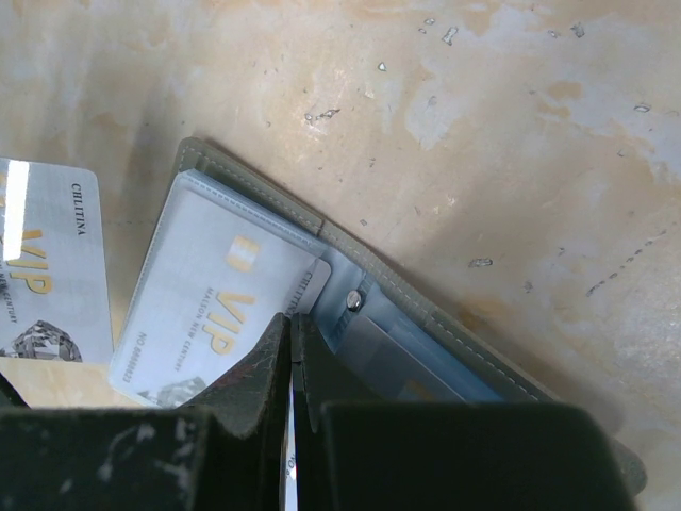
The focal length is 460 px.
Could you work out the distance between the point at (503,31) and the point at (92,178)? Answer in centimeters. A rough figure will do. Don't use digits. eleven centimetres
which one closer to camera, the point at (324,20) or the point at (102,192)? the point at (324,20)
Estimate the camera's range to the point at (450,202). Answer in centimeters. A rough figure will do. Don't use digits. thirteen centimetres
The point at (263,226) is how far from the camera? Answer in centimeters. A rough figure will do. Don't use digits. fourteen centimetres
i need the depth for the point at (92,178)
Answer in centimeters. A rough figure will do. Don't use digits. twelve centimetres
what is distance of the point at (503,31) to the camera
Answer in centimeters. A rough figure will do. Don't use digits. eleven centimetres
